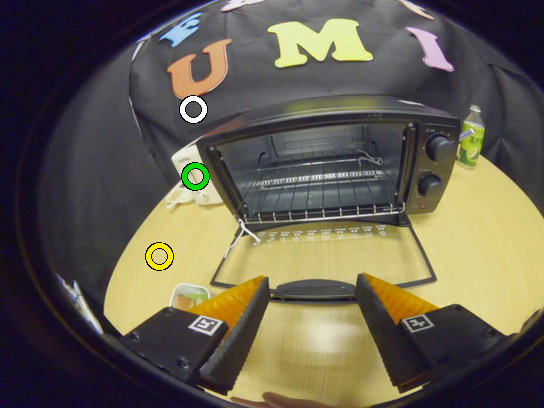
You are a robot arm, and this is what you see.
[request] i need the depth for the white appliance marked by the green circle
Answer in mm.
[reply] 355 millimeters
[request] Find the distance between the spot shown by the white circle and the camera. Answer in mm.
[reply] 618 millimeters
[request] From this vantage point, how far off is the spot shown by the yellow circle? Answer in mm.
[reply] 329 millimeters
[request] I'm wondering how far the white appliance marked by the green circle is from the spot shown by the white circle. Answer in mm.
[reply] 492 millimeters
